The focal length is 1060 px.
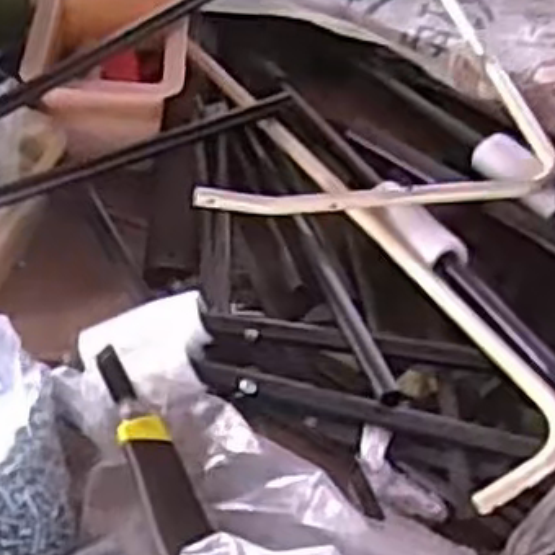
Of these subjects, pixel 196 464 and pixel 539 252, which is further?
pixel 539 252

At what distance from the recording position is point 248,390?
707 mm

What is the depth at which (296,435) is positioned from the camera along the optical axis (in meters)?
0.71

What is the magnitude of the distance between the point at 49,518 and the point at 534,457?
31.1 cm

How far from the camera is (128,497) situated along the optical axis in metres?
0.67

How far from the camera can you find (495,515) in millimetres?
688

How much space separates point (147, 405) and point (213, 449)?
5.2cm

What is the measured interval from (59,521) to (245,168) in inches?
14.65

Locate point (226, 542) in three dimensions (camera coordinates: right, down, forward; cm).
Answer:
(-2.9, 14.9, 59.0)

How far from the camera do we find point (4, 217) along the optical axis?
777 mm

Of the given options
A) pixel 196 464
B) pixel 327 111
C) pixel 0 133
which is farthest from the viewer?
pixel 327 111

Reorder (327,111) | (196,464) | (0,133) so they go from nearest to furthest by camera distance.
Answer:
1. (196,464)
2. (0,133)
3. (327,111)

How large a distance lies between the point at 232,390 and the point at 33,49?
40.1 cm

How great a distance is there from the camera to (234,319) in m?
0.73

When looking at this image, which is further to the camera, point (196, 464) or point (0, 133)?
point (0, 133)

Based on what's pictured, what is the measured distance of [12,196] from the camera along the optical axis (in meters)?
0.79

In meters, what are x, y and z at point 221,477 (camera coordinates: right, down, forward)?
(-0.036, 0.128, 0.675)

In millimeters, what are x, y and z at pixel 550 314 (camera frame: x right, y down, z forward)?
(215, 30, 867)

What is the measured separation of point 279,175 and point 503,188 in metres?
0.18

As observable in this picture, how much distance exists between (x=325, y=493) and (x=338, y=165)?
0.35m

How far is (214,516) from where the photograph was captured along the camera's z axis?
0.66 metres

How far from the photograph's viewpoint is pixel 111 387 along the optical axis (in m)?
0.69
